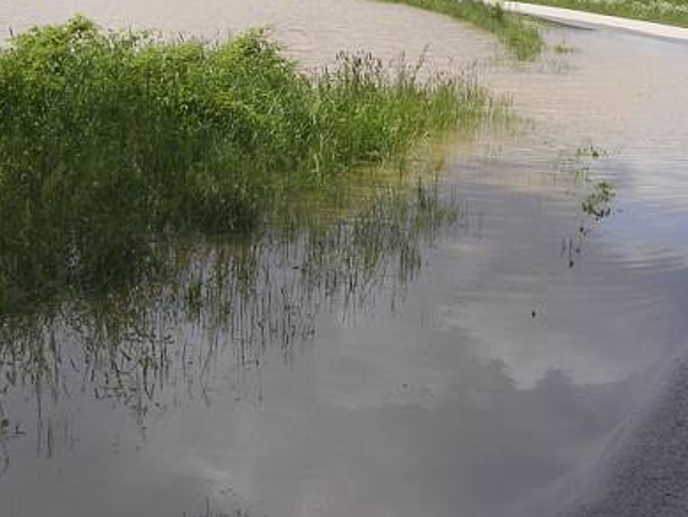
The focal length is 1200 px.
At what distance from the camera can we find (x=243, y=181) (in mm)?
11745

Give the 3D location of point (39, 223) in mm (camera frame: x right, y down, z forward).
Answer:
(-2306, -270, 9345)

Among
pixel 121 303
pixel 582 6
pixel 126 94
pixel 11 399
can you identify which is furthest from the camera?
pixel 582 6

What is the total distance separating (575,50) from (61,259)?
28732 mm

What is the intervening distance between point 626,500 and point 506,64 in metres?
25.1

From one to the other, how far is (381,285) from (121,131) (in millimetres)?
4269

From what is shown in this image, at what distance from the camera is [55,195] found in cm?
995

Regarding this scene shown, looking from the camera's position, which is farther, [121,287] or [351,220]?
[351,220]

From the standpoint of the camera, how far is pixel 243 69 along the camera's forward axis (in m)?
16.9

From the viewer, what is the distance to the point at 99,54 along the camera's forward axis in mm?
15301

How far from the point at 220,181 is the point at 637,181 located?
561 cm

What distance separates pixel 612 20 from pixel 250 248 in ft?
156

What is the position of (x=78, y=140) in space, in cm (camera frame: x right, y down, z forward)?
(-254, -114, 1172)

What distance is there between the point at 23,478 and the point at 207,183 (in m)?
5.89

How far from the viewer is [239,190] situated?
11.3m

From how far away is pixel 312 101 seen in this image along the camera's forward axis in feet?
51.5

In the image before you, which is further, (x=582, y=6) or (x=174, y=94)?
(x=582, y=6)

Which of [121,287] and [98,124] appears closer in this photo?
[121,287]

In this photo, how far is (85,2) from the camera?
43938 mm

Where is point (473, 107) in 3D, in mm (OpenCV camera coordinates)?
(2165, -2539, 19973)

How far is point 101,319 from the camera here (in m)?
7.97

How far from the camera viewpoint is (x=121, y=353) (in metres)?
7.44

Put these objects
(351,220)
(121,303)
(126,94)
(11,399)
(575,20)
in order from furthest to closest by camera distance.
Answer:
(575,20) > (126,94) > (351,220) > (121,303) > (11,399)
